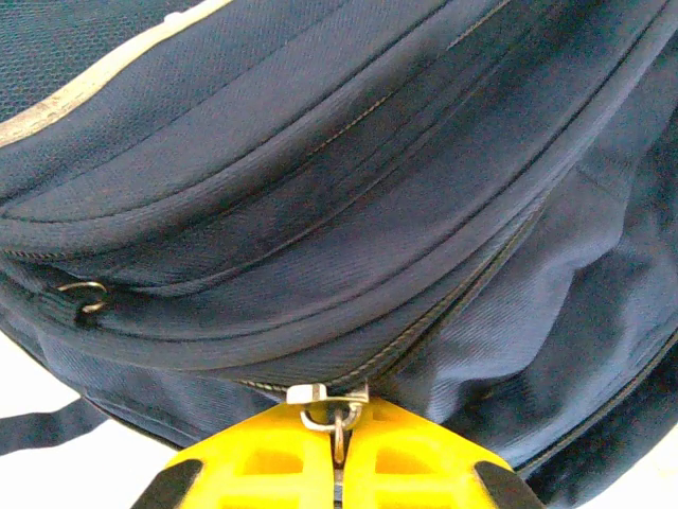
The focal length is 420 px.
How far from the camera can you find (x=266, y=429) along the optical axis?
0.073 m

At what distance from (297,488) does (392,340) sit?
36 mm

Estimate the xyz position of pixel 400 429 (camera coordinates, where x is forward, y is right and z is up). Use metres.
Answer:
(0.073, 0.011, -0.030)

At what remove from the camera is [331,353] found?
0.275ft

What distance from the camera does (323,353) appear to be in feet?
0.275

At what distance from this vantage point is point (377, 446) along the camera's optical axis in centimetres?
6.9

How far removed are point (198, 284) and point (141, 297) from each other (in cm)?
1.3

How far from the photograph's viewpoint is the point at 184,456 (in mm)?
65

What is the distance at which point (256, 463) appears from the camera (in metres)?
0.070

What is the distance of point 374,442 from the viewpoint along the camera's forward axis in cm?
7.0

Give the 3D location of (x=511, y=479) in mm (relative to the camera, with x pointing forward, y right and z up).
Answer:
(59, 25, -32)

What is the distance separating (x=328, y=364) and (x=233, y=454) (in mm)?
25

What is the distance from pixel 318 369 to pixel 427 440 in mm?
25

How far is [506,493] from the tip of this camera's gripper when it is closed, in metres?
0.044

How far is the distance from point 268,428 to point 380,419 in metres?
0.021

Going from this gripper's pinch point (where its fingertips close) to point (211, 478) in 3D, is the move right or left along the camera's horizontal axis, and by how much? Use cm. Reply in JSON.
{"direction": "left", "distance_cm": 1.9}

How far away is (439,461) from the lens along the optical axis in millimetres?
66

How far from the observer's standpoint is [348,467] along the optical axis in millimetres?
62

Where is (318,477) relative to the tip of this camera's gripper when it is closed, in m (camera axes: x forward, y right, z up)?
(-0.034, -0.004, 0.005)

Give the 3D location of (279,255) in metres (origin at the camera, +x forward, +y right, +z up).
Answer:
(0.089, -0.013, 0.001)
